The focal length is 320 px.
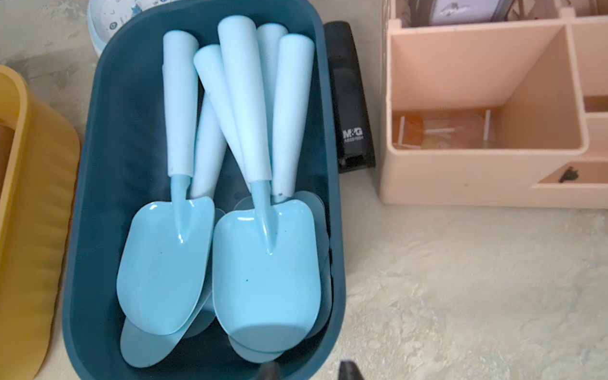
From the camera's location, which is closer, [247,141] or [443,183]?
[443,183]

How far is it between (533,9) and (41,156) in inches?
13.64

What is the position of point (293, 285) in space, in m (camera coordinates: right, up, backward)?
(-0.006, -0.057, -0.205)

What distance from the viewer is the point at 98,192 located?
0.723ft

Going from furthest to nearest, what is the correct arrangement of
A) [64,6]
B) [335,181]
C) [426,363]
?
[64,6] > [426,363] > [335,181]

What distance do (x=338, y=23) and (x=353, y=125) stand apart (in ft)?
0.253

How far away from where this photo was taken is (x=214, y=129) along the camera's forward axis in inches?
9.71

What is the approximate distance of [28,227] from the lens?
23.6 cm

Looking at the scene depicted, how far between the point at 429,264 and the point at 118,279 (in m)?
0.214

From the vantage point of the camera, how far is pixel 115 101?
9.61 inches

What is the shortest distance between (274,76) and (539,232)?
8.13 inches

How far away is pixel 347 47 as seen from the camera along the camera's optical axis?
24.0 cm

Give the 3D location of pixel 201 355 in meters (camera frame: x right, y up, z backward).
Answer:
(-0.071, -0.107, -0.221)

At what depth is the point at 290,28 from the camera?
246 mm

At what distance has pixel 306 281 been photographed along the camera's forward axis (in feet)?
0.659

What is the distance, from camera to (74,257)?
19.7 centimetres

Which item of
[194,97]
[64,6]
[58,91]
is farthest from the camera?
[64,6]

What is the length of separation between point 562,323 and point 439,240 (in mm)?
86

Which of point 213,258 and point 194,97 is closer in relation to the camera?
point 213,258

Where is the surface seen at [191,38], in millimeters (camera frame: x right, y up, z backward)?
(-82, 102, -242)

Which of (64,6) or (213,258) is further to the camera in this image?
(64,6)

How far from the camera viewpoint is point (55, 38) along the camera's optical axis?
353 millimetres

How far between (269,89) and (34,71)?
0.939 ft
